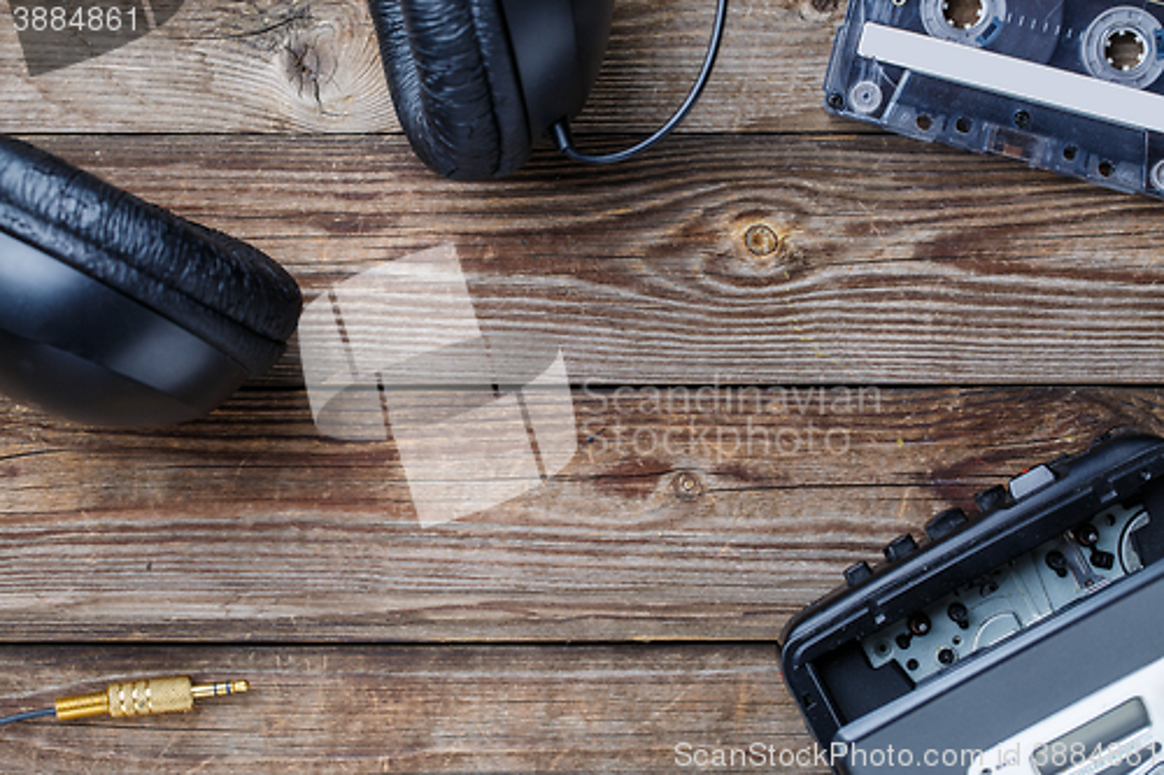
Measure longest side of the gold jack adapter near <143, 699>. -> 5.0cm
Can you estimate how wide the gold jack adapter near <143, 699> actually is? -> 0.8cm
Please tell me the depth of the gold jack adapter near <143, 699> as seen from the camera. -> 26.5cm
